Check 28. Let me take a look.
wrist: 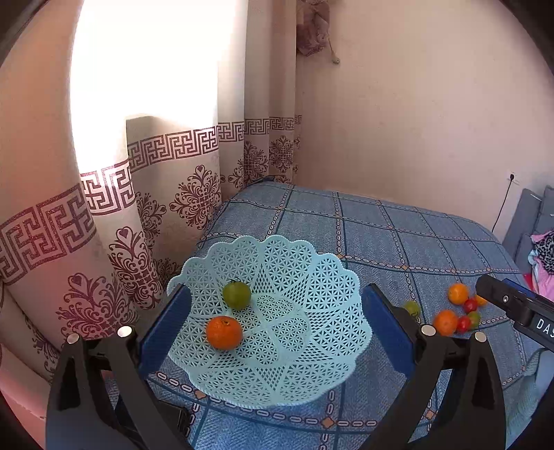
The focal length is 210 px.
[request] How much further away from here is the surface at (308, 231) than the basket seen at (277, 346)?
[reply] 18.6 centimeters
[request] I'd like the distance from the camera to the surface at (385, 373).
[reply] 18.0 centimeters
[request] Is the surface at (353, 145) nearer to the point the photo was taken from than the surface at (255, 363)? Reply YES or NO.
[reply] NO
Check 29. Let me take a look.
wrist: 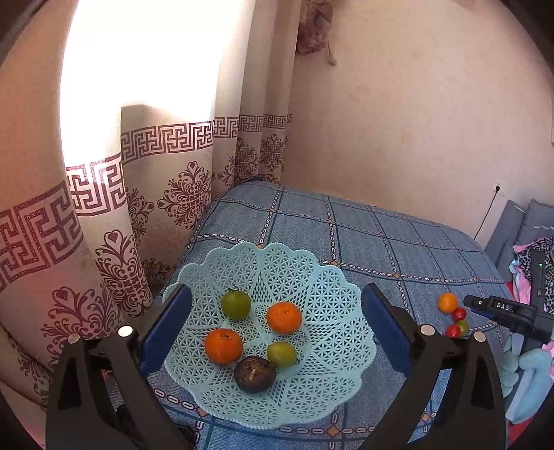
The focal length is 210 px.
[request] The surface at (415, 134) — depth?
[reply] 91.6 centimeters
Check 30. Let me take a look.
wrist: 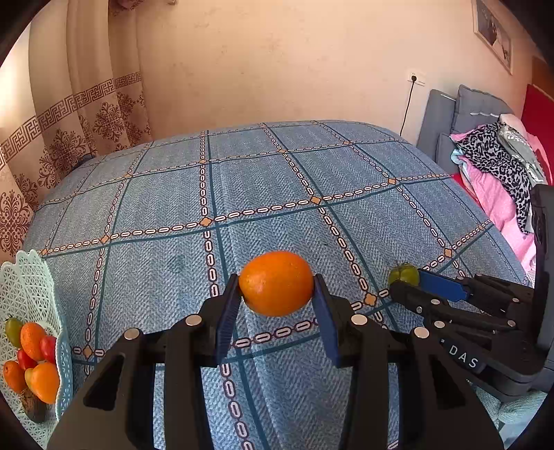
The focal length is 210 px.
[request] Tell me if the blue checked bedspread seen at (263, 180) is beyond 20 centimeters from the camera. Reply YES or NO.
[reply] YES
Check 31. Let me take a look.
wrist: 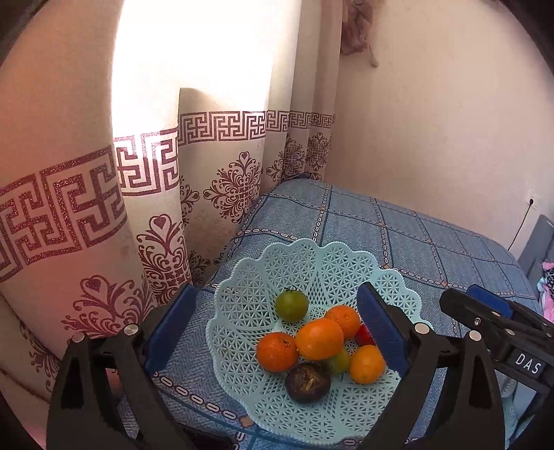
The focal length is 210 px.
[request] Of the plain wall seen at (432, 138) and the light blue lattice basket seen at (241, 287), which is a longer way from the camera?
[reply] The plain wall
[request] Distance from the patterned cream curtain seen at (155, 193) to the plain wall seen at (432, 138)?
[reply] 123.4 centimeters
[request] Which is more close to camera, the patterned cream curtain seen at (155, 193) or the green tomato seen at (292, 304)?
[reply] The patterned cream curtain
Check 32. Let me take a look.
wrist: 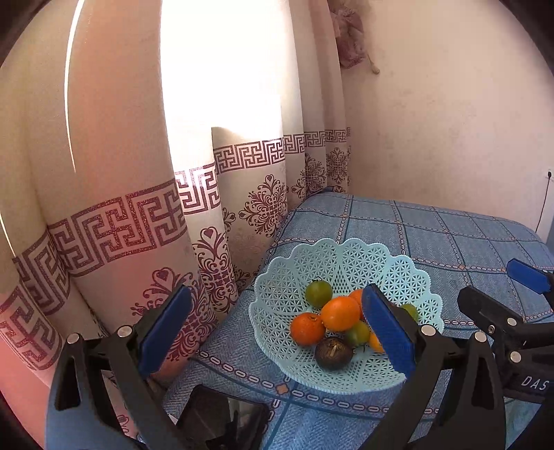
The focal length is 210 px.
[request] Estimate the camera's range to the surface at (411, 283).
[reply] 22.9 centimeters
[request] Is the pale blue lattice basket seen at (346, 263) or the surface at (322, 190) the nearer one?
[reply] The pale blue lattice basket seen at (346, 263)
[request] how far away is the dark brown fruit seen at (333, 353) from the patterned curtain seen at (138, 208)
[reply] 21.4 centimeters
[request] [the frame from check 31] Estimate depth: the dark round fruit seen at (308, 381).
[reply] 14.0 centimeters
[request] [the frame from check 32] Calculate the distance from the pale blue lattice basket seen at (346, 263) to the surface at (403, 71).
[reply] 114.1 centimeters
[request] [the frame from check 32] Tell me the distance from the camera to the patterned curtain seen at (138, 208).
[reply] 14.0 centimeters
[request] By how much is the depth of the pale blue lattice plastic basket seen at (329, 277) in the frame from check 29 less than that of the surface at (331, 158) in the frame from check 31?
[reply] 85.2 centimeters
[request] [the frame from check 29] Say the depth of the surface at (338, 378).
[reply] 16.2 centimeters
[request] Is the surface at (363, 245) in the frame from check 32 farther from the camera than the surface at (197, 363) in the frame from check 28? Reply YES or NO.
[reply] YES
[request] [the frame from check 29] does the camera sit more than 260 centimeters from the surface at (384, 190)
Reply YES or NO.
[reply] NO
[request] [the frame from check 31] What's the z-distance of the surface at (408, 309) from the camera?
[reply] 19.1 centimeters
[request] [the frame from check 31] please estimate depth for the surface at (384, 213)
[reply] 46.1 centimeters
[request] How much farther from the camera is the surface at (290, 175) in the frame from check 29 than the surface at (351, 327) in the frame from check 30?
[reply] 113.3 centimeters
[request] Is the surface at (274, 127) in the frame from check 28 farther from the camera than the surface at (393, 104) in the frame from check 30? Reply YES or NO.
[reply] NO
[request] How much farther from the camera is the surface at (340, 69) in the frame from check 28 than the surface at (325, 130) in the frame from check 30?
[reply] 44.8 centimeters
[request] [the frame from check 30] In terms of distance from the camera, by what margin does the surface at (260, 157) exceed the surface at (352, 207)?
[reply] 7.4 centimeters
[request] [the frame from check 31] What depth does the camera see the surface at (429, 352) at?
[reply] 5.0 centimeters
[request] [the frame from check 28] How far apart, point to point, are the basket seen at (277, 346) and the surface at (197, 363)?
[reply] 9.0 centimeters
